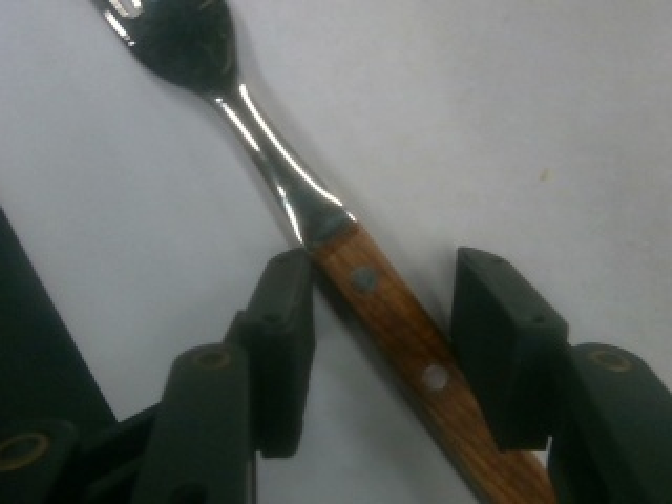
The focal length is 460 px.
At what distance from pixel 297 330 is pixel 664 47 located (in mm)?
110

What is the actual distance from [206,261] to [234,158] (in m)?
0.025

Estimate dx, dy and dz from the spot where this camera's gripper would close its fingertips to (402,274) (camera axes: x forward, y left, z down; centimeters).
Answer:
(-0.1, -0.5, -0.1)

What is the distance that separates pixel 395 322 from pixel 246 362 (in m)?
0.049

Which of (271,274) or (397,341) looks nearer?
(271,274)

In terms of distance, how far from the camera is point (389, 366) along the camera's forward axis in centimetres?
11.3

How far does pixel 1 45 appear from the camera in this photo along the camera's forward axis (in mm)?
104

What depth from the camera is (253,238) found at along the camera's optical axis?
0.358 feet

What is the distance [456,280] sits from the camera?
103mm

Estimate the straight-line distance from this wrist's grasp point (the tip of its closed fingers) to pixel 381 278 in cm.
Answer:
0.7

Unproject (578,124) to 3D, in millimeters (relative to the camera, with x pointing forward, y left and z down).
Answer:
(108, -58, -30)

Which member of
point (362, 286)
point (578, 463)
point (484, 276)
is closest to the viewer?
point (578, 463)

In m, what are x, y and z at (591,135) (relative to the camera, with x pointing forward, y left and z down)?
(0.108, -0.061, -0.028)

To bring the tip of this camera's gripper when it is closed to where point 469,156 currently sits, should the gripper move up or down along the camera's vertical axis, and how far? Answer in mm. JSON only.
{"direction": "up", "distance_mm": 29}

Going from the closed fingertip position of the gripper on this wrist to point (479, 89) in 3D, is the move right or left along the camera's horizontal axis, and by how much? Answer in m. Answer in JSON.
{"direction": "right", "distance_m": 0.023}

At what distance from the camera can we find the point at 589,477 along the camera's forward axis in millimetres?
57

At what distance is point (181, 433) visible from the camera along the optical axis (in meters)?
0.052

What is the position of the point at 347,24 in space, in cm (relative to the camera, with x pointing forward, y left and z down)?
(10.4, -0.3, -5.2)

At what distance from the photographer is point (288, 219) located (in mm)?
108

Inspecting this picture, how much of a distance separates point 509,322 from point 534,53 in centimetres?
7.1

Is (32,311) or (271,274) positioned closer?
(271,274)

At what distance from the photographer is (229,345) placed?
6.7 centimetres

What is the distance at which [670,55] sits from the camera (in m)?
0.106

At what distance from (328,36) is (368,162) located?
3.0cm

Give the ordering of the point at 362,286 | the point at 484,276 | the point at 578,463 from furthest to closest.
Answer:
the point at 362,286 → the point at 484,276 → the point at 578,463

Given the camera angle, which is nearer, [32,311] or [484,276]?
[484,276]

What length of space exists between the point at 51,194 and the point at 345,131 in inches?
2.77
